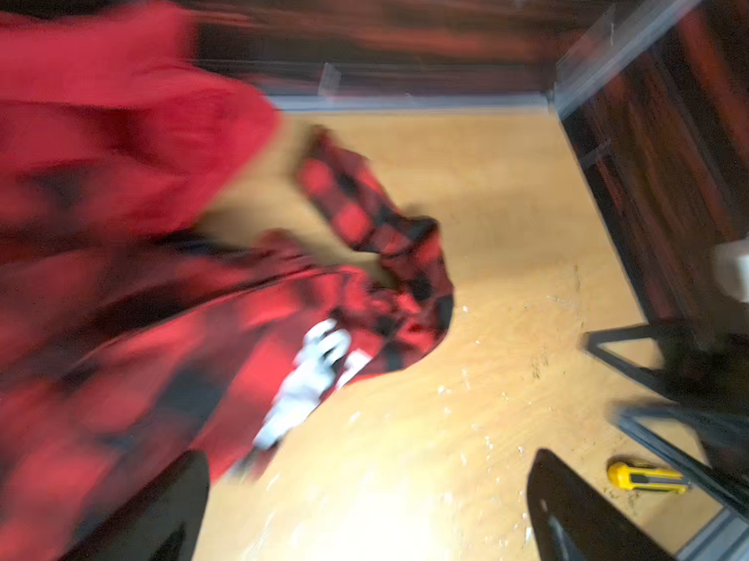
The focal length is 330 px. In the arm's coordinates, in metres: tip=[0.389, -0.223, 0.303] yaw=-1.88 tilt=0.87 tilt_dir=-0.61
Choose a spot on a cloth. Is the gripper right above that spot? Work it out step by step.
Cloth: pixel (82, 360)
Going straight down, the gripper lands at: (273, 431)
Error right in the picture: about -0.122 m
Error up in the picture: about 0.042 m
Picture right, in the arm's axes = (cos(yaw), sin(yaw)) = (cos(-1.88), sin(-1.88)) = (-0.304, -0.953)
Picture up, in the arm's axes = (-sin(yaw), cos(yaw)) = (0.953, -0.304)
Move = error right * picture right + error up * picture up = -0.122 * (-0.304, -0.953) + 0.042 * (0.953, -0.304) = (0.077, 0.103) m
Goal = tip + move = (0.389, -0.223) + (0.077, 0.103) = (0.466, -0.120) m
Length of the move = sqrt(0.077^2 + 0.103^2) = 0.129 m
Lined up (within 0.02 m)? 0.129 >= 0.02, so no
